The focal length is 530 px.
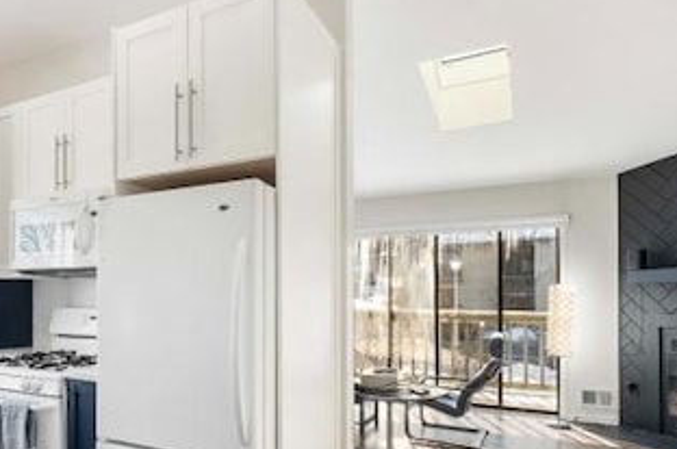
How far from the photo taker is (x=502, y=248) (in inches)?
268

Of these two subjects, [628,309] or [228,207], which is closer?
[228,207]

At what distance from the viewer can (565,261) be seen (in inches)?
249

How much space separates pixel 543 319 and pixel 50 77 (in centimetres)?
582

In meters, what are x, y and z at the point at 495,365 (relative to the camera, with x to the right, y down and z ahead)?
(1.27, 1.23, 4.60)

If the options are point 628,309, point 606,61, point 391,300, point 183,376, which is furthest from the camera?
point 391,300

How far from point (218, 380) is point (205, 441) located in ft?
0.78

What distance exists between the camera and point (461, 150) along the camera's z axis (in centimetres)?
529

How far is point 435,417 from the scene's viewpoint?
18.7ft

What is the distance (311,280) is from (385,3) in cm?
170

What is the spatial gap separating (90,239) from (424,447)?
3.41m

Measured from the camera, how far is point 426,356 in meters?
6.98

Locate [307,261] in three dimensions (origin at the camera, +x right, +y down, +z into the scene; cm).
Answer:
(-15, 17, 222)

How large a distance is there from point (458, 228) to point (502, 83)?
94.5 inches

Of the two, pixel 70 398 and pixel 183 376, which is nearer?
pixel 183 376

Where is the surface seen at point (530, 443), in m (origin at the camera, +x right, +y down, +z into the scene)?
(1.69, 2.03, 4.91)

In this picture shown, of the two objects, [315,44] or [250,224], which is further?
[315,44]

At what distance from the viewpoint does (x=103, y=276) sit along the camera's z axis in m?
2.02

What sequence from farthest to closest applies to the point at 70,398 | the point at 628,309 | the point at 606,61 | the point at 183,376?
1. the point at 628,309
2. the point at 606,61
3. the point at 70,398
4. the point at 183,376

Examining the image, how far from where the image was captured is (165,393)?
72.5 inches

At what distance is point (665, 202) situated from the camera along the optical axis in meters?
5.77

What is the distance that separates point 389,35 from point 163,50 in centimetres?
164

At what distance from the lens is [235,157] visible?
203 cm
